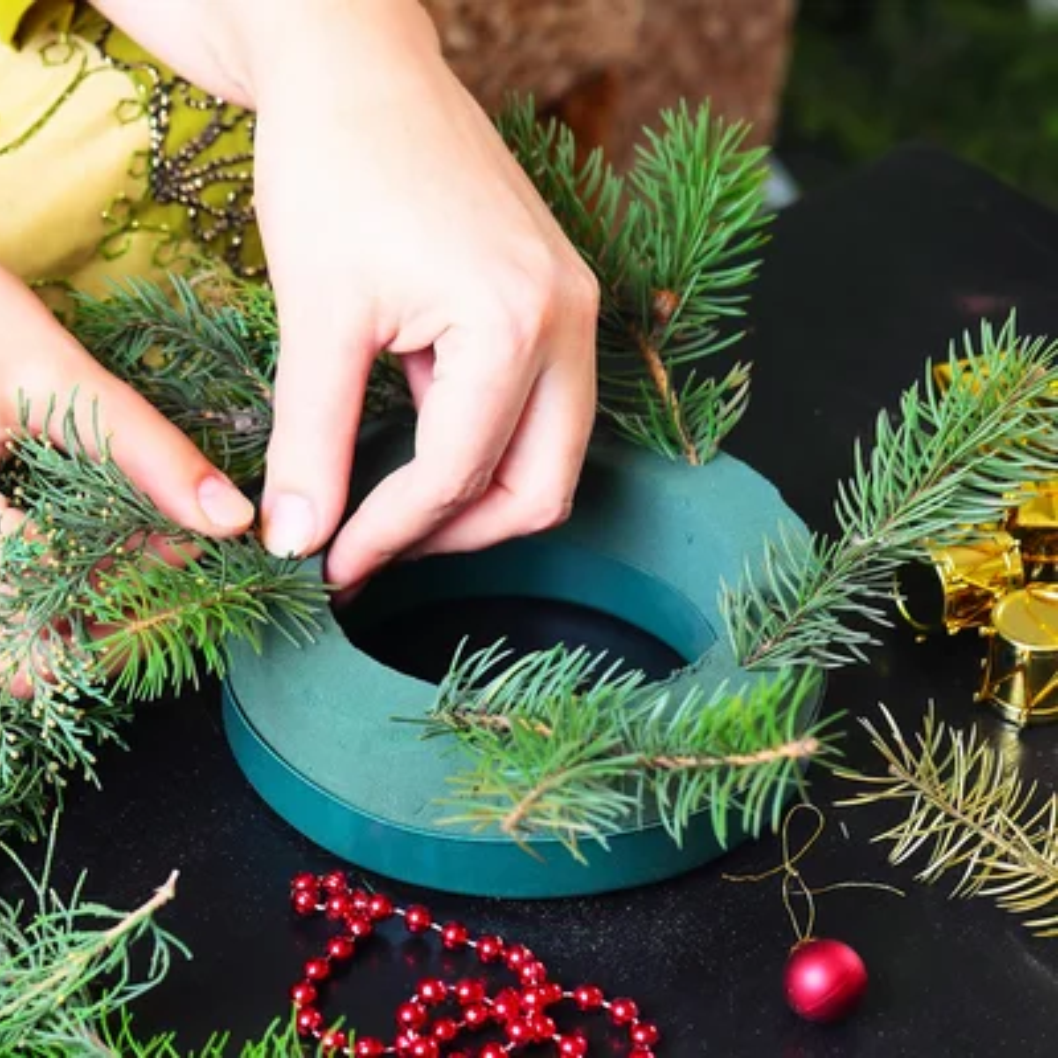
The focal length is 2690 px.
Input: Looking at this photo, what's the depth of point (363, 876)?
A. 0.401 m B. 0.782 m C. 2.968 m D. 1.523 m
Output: B
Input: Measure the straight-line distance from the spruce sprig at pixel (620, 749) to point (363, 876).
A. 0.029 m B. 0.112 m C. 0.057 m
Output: B
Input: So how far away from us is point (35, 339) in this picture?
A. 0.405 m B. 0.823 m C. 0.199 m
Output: B
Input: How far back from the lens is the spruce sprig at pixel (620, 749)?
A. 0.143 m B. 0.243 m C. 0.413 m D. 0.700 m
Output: D
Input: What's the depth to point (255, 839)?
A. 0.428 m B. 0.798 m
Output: B
